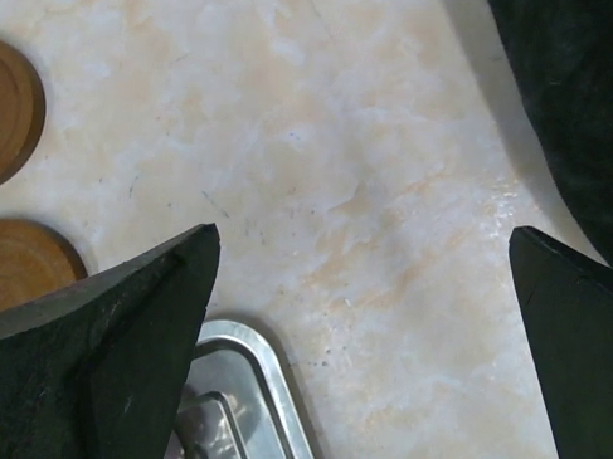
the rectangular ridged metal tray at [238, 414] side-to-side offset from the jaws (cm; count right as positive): -7.8
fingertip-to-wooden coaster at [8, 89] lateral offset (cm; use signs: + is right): -23.4
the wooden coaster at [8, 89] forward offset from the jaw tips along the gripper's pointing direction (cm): 16.1
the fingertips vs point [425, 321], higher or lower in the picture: higher
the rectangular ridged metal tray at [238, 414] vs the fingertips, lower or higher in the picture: lower
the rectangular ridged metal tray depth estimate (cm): 29.2
